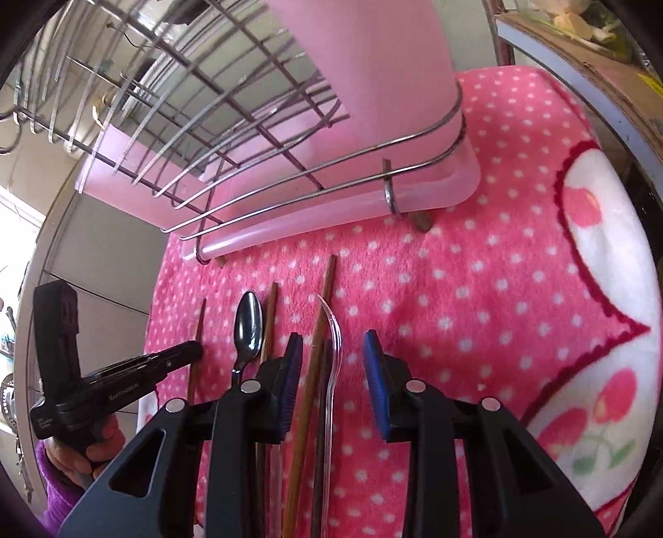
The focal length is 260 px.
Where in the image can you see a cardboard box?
(580, 62)

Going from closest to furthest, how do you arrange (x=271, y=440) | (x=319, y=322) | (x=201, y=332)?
(x=271, y=440) < (x=319, y=322) < (x=201, y=332)

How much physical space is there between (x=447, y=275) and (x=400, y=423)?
89 millimetres

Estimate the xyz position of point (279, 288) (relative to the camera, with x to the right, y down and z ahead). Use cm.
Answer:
(-3.9, 1.1, 18.7)

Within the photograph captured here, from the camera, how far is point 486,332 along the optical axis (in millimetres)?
108

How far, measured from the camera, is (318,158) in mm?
162

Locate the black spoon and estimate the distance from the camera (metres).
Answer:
(249, 323), 0.176 metres

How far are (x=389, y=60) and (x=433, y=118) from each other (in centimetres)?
3.4

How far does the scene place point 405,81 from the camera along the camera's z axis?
7.2cm

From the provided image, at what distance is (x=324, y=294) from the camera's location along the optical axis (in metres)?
0.162

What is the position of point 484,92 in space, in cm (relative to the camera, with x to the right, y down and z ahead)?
(12.7, -15.0, 14.4)

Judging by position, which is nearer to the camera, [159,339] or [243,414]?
[243,414]

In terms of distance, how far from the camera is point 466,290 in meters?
0.121

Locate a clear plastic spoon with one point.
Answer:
(334, 327)

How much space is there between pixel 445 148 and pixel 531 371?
0.116 meters

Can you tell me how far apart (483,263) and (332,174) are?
98mm

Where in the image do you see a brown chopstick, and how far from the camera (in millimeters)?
[325,298], 161 millimeters

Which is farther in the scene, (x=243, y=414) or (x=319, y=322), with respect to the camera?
(x=319, y=322)

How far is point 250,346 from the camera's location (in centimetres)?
17.0

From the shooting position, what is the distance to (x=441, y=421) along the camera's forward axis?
0.197ft

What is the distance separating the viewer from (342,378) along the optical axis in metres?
0.138
